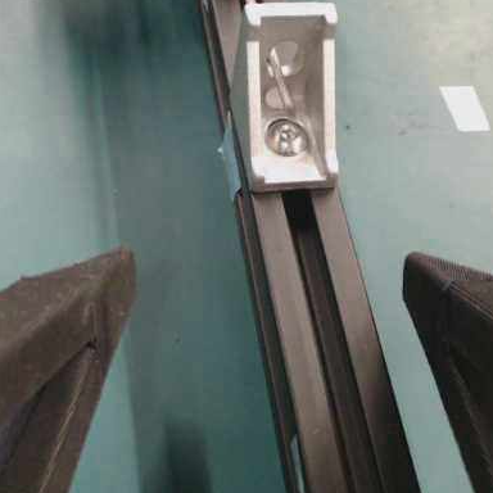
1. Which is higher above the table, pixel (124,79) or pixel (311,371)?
Pixel (311,371)
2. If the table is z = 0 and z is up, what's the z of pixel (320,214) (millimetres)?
Approximately 36 millimeters
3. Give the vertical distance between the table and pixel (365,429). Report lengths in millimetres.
Approximately 37 millimeters
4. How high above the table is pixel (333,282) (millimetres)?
Approximately 37 millimeters
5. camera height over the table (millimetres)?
Approximately 172 millimeters
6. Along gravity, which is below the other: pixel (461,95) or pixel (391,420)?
Pixel (461,95)
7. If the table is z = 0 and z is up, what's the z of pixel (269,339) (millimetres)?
Approximately 29 millimeters
